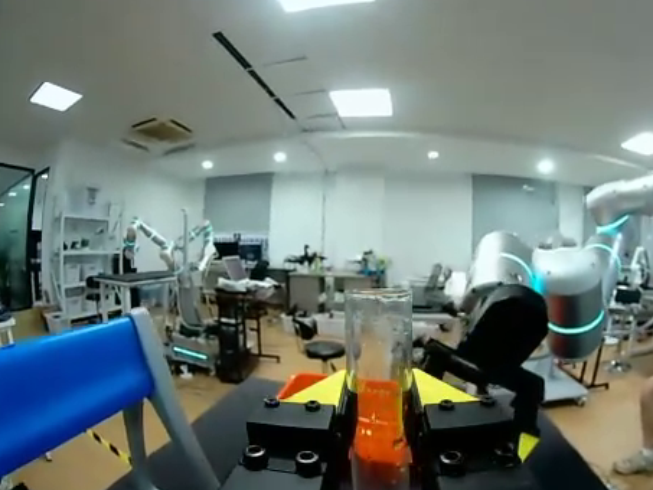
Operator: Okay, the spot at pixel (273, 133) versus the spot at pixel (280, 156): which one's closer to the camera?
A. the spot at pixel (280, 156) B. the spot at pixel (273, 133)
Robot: B
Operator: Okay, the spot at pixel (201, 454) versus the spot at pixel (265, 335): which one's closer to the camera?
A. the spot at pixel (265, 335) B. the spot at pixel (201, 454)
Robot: B
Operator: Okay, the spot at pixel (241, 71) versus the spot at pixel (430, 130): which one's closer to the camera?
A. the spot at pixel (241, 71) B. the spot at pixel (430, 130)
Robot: A
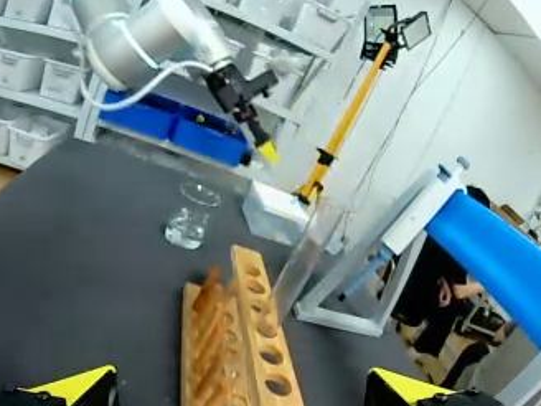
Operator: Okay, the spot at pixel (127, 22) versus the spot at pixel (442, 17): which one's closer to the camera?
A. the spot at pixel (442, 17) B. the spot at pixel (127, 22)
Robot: B
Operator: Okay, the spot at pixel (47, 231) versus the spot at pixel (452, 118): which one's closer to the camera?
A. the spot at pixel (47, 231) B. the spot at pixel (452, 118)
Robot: A
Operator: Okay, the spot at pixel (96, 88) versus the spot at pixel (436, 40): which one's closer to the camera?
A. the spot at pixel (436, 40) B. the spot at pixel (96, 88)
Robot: B
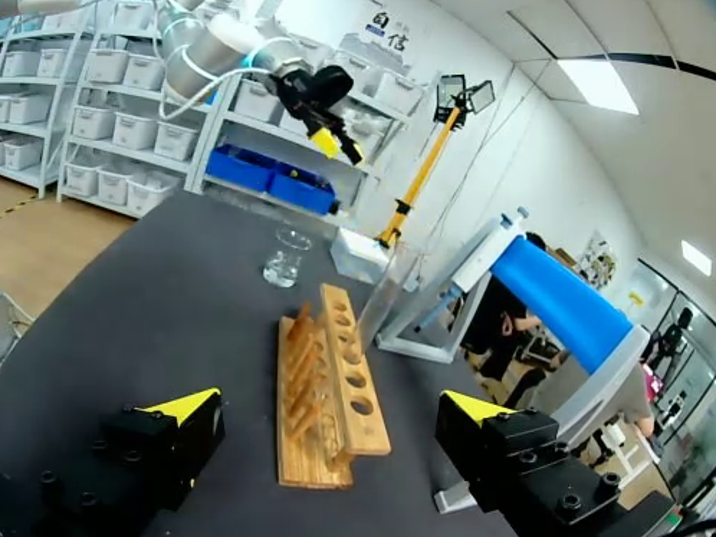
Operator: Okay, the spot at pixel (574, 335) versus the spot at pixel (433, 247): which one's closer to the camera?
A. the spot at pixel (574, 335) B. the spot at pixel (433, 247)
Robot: A
